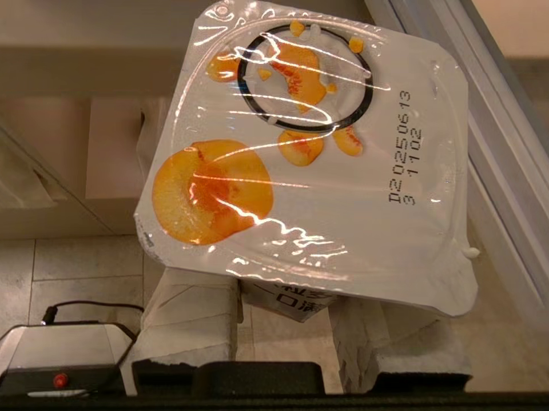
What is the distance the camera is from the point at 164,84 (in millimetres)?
390

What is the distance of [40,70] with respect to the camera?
13.73 inches

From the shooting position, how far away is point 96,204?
80.4cm

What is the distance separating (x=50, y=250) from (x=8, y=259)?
125 millimetres

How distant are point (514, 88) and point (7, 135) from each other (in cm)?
58.2

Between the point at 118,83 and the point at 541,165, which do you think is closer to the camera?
the point at 541,165

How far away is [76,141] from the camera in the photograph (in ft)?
2.350

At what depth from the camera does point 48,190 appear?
2.462 ft

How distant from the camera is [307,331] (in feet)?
3.908

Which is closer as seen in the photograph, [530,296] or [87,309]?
[530,296]

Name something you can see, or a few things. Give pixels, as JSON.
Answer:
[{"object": "cup", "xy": [313, 166]}]

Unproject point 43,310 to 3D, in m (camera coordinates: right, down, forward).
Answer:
(-0.699, 0.318, 1.063)

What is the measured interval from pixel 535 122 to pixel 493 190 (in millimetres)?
55

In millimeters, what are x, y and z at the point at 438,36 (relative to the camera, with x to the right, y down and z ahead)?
(130, -135, 302)

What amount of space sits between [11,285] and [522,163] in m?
1.290

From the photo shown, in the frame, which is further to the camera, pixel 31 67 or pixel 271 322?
pixel 271 322

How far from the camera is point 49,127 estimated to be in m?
0.586

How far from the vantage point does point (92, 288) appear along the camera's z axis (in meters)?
1.104
